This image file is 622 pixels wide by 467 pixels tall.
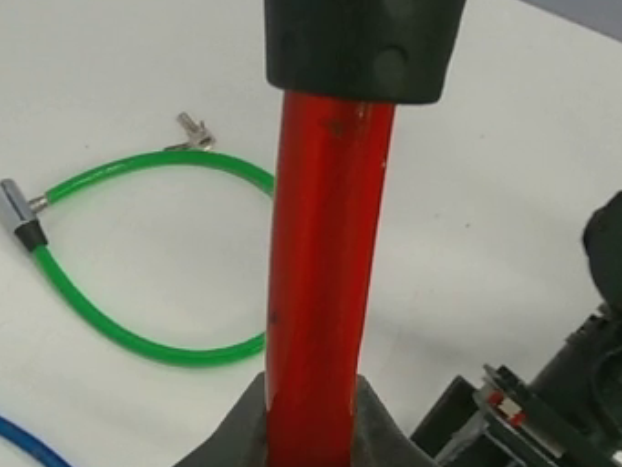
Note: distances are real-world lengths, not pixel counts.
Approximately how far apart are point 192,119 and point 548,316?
348 mm

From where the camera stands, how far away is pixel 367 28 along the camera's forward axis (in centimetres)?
7.2

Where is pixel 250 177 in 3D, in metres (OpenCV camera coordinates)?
(-0.051, -0.046, 0.608)

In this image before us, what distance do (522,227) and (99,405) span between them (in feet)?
1.241

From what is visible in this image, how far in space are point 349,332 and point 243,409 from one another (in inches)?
1.24

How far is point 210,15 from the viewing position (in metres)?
0.685

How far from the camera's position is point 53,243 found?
57.2cm

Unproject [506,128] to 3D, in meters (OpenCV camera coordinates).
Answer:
(0.180, -0.096, 0.658)

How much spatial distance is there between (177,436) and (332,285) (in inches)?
18.07

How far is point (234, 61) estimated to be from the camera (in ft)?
2.181

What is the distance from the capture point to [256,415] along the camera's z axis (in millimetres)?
112

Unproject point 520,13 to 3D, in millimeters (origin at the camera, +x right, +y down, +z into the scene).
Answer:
(210, -218, 721)

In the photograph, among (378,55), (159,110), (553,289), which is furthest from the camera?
(159,110)

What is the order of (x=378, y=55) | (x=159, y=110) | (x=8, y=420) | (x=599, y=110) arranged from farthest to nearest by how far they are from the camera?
1. (x=599, y=110)
2. (x=159, y=110)
3. (x=8, y=420)
4. (x=378, y=55)

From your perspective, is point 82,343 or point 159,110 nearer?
point 82,343

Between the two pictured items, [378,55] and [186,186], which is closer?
[378,55]

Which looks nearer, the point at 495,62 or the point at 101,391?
the point at 101,391

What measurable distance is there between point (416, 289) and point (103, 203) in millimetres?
268

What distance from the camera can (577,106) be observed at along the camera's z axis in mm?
677

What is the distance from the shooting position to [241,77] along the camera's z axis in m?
0.657

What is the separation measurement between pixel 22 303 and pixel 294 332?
0.507m

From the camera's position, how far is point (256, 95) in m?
0.650

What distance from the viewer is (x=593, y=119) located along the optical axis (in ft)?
2.206
